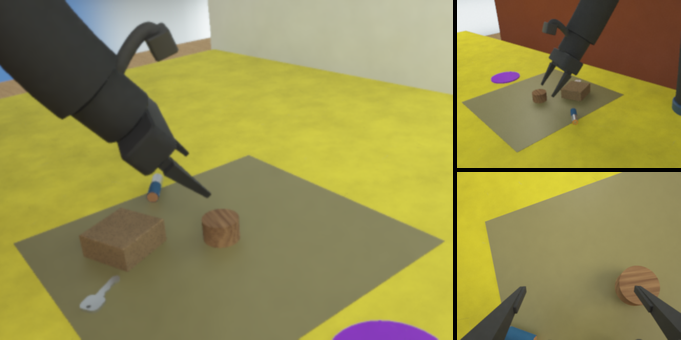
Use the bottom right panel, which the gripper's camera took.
Move the end effector until it points at the battery at (519, 335) — how far in each direction, sideways and vertical (mm)?
58 millimeters left, 56 millimeters down.
my fingertips and the cylinder at (636, 279), less than 30 millimeters apart? True or false?
False.
